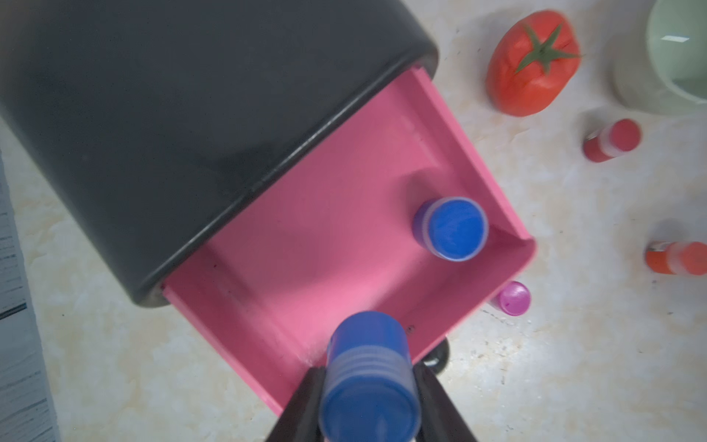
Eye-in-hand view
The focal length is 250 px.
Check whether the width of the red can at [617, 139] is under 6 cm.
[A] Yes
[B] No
A
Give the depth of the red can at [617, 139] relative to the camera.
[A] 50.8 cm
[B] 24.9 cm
B
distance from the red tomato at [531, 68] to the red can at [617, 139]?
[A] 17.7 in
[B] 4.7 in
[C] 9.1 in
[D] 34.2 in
B
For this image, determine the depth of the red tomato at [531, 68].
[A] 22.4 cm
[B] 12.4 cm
A
